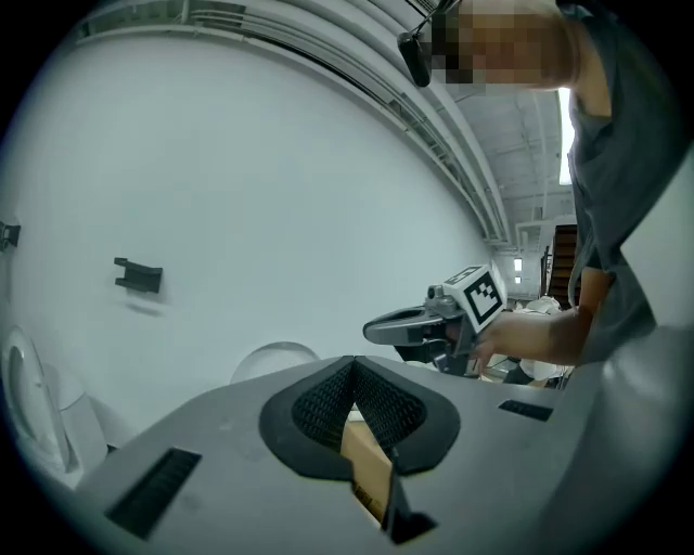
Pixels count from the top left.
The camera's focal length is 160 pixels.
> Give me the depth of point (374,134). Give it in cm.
It's about 91.8 centimetres away.
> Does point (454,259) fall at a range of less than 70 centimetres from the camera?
no
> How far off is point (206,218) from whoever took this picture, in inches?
18.6 inches from the camera.
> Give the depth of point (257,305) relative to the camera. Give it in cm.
I'd say 59.0 centimetres.
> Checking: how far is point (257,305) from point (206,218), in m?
They're about 0.384 metres apart.
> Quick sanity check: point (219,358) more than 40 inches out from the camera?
no
